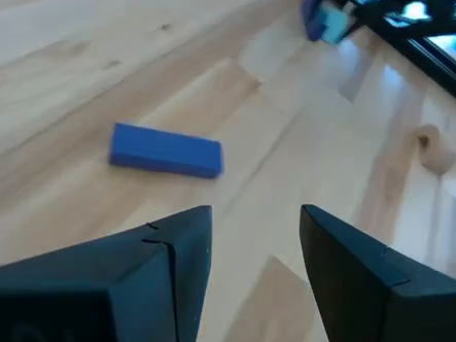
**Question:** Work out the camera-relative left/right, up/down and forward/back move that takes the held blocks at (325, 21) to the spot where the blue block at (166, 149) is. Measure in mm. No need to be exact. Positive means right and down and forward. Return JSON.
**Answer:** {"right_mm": -160, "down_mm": 162, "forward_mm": -179}

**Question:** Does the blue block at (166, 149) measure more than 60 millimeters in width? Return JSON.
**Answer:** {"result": false}

